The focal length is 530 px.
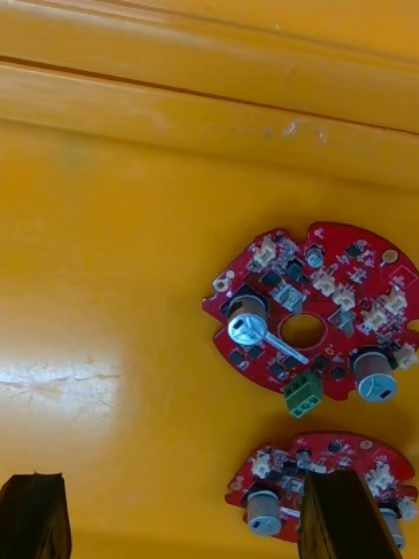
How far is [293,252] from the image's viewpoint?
0.700 ft

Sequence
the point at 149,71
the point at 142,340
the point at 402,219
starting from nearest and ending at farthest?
the point at 149,71 < the point at 402,219 < the point at 142,340

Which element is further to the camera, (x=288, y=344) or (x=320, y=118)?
(x=288, y=344)

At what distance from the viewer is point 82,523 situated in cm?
29.3

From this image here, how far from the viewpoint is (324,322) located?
23.2cm

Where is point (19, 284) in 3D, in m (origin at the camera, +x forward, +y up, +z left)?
(0.229, -0.002, 0.084)

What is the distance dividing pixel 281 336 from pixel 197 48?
142 mm

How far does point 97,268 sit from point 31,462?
0.386ft

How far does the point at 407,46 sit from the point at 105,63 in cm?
12.2

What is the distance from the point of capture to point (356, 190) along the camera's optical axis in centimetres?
21.7

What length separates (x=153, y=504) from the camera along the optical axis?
288 mm

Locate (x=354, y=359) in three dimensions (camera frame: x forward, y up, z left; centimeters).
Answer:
(24.0, -3.5, -6.4)

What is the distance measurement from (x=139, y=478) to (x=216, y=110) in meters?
0.208

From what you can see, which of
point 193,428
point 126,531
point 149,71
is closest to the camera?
point 149,71

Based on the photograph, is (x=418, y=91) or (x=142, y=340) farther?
(x=142, y=340)

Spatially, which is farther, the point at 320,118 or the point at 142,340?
the point at 142,340

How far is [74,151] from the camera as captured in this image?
0.204 metres

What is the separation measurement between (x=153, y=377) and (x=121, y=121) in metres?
0.144

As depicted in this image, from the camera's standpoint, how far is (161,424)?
264 millimetres

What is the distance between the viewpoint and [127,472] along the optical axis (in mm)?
278

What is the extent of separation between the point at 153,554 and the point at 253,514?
0.248 ft

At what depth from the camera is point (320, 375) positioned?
0.813 ft

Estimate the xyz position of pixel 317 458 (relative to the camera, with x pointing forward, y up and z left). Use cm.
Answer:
(25.9, -8.5, -5.2)
